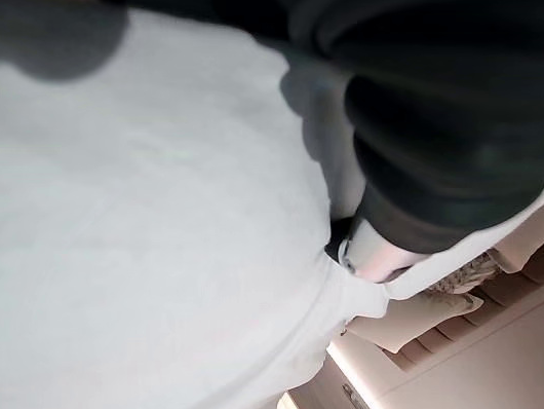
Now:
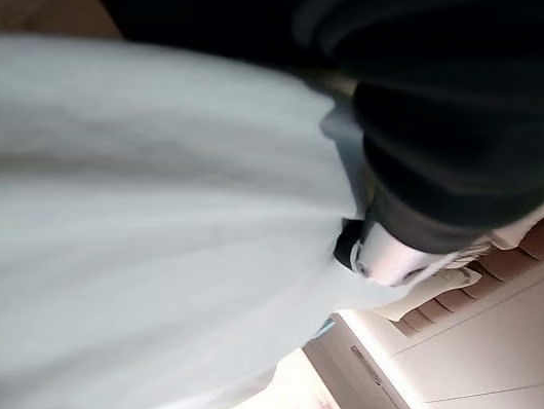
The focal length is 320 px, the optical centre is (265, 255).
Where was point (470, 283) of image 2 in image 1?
[472, 309]
